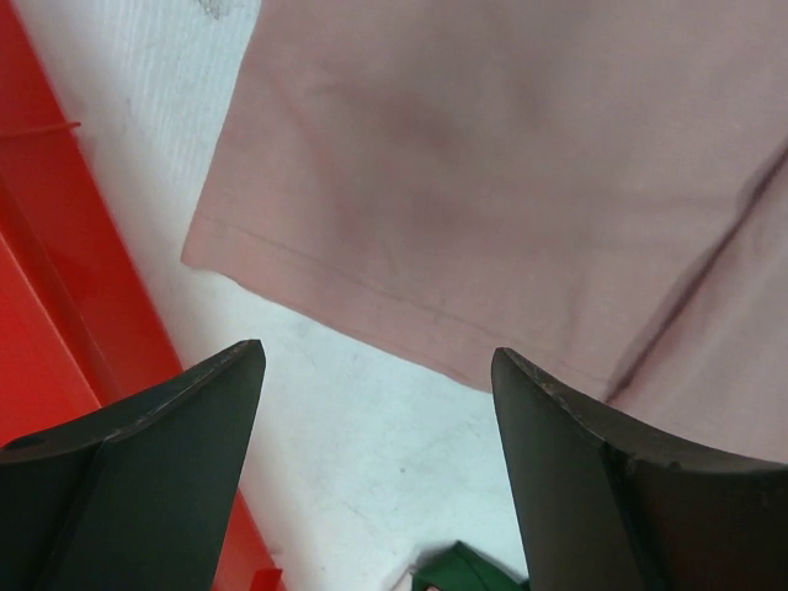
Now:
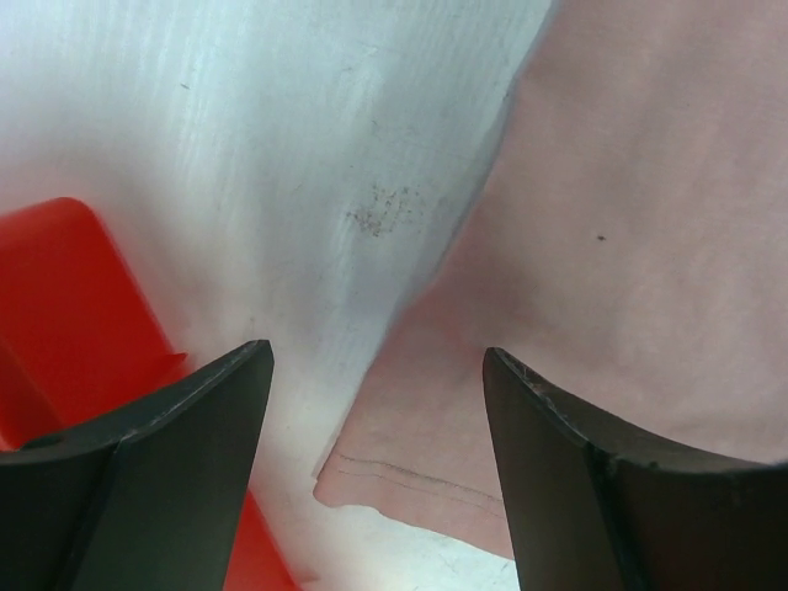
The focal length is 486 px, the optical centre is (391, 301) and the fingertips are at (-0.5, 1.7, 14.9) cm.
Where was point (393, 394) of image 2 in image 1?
[240, 159]
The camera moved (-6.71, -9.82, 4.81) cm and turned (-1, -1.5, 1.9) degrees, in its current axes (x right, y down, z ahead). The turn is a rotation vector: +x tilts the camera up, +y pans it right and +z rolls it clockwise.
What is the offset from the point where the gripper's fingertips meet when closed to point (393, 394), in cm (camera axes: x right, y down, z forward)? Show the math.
Match in image 1: (240, 159)
Lens distortion: small
Corrected for the turn = (240, 159) rotated by (1, 1.5, -1.9) degrees = (248, 156)
Disparity in y = 156 - 394 = -238 px
Pixels from centre = 156 - 301 = -145 px
Depth = (focal length * move down - pixels from centre * move ahead) / disparity = (486 * (-9.82) - (-145) * 4.81) / (-238) = (-4772.52 - (-697.45)) / (-238) = -4075.07 / (-238) = 17.1 cm
Right of the camera = (x - centre x) * depth / focal length = (393 - 391) * 17.1 / 486 = 0.1 cm
Down from the camera = (y - centre y) * depth / focal length = (394 - 301) * 17.1 / 486 = 3.3 cm
From the fingertips = (right, down, depth) - fingertips = (0.1, 3.3, 17.1) - (-0.5, 1.7, 14.9) = (0.6, 1.6, 2.2) cm
Would the fingertips close on that exact spot? no
